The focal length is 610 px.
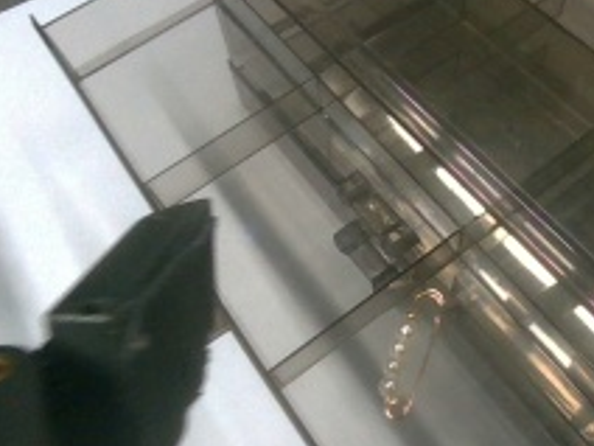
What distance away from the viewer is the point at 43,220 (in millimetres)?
291

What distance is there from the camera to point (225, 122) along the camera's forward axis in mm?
306

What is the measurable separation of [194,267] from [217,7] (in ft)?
0.635

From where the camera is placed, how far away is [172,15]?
240 millimetres

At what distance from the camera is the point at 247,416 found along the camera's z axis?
236 millimetres

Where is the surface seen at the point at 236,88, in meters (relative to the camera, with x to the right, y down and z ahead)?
(-0.029, -0.066, 0.302)

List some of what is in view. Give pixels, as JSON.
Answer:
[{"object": "small gold-coloured safety pin", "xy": [410, 354]}, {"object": "small metal clip", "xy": [376, 237]}]

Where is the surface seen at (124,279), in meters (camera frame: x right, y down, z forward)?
(-0.022, 0.007, 0.080)

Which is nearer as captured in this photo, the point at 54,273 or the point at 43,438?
the point at 43,438

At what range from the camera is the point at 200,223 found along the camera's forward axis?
9.7 centimetres

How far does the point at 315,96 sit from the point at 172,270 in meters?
0.142

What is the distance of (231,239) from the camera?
27.4cm

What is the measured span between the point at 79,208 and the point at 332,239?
0.119 m

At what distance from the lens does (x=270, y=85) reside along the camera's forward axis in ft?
0.831

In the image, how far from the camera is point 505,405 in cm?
22.2

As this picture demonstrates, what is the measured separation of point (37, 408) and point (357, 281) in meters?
0.199

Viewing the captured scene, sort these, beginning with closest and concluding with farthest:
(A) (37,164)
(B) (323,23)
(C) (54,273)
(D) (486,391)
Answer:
(B) (323,23) < (D) (486,391) < (C) (54,273) < (A) (37,164)

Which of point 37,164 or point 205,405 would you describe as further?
point 37,164
